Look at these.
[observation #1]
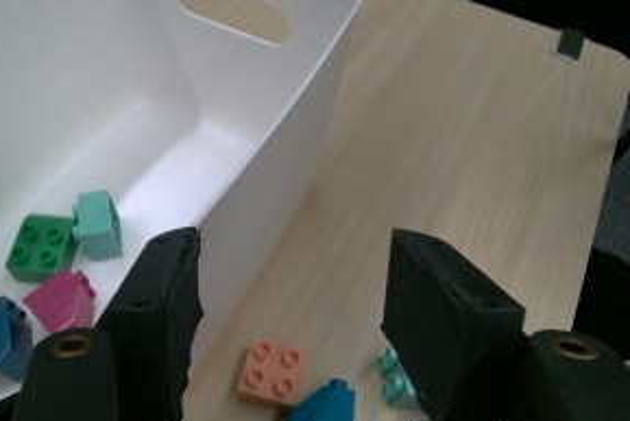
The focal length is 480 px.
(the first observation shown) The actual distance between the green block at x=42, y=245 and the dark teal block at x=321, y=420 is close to 19.0 centimeters.
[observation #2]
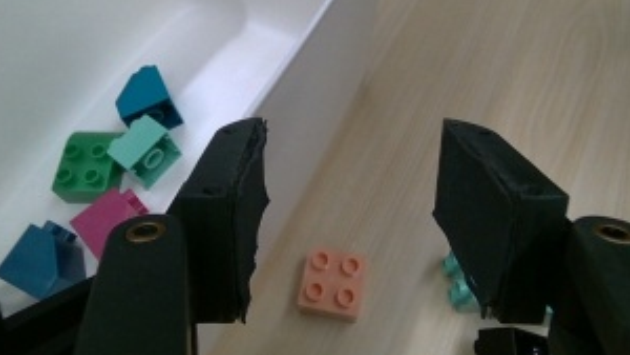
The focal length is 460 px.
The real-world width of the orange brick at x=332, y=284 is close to 3.1 centimeters.
